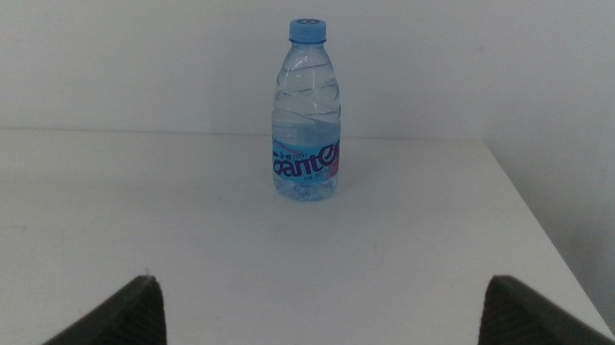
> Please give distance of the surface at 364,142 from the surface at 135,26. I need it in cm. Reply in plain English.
30.2 cm
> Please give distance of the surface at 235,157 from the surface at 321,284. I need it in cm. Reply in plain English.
24.3 cm
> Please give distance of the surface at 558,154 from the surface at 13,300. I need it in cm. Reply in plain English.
61.5 cm
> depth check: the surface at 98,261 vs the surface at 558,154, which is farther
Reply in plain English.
the surface at 558,154
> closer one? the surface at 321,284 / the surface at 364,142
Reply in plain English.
The surface at 321,284, it seems.
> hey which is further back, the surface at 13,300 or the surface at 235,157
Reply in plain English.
The surface at 235,157 is further away.
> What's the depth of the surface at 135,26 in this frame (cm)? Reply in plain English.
Its depth is about 58.5 cm.
